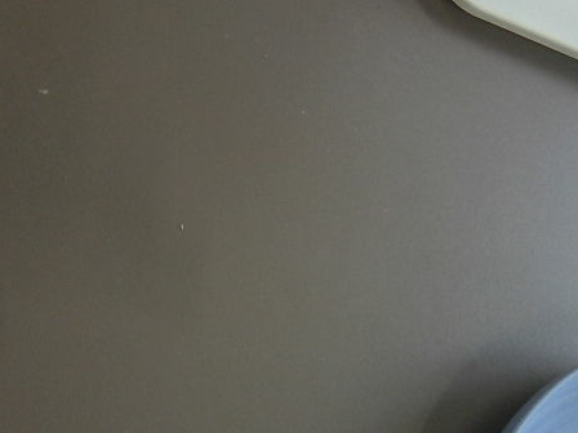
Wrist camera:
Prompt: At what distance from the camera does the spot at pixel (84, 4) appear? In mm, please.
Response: 253

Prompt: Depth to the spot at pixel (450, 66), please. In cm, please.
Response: 31.0

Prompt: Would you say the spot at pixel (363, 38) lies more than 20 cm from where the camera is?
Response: Yes.

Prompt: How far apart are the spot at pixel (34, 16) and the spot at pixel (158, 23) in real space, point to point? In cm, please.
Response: 4.8

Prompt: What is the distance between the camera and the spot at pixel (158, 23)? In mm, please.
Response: 262

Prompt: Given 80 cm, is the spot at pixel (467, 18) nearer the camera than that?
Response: Yes.

